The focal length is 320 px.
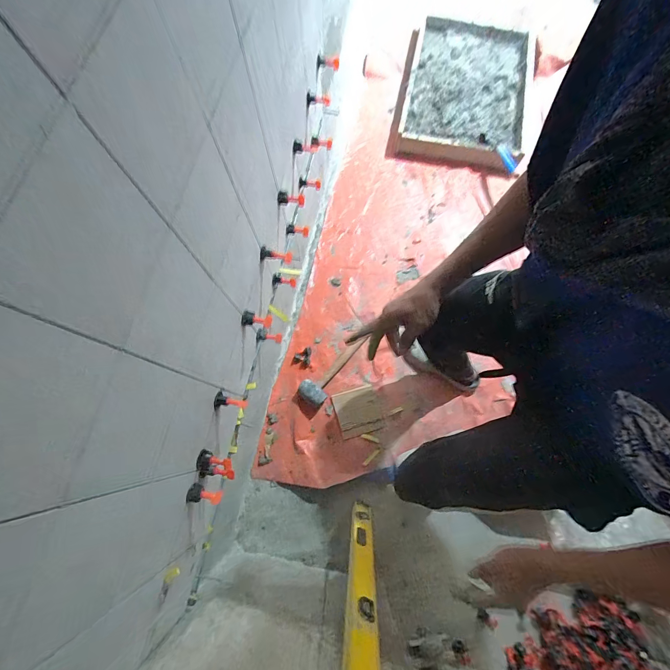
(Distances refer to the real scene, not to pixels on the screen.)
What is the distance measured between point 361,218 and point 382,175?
0.252 m

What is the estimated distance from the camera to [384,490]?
1081mm

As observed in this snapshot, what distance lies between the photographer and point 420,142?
139.4 centimetres

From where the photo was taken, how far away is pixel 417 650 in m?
0.923

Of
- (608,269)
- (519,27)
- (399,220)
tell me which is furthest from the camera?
(519,27)

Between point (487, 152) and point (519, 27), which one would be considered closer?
point (487, 152)

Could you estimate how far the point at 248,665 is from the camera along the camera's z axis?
21.16 inches

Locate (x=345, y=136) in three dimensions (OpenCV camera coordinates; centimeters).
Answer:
(4.6, -86.7, 143.0)

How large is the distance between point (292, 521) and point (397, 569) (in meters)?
0.361

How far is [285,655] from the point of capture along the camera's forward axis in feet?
1.894

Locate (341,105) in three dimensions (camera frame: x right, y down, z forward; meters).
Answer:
(0.029, -0.985, 1.406)

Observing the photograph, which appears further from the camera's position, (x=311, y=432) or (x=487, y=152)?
(x=487, y=152)

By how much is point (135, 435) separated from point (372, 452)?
80.0 centimetres

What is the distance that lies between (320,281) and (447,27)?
153.8 centimetres

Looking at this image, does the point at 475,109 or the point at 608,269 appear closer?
the point at 608,269

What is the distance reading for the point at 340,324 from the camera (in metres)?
1.217

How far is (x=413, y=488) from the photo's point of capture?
667mm

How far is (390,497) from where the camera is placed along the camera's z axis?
1078 mm

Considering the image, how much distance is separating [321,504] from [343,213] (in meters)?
1.108

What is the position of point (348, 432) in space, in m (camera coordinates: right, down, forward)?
(0.046, 0.331, 1.099)

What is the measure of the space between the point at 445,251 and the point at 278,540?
1190 millimetres

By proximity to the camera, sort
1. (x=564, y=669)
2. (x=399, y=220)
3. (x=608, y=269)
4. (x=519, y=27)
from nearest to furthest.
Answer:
(x=608, y=269) < (x=564, y=669) < (x=399, y=220) < (x=519, y=27)

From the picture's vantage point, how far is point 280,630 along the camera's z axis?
2.100 feet
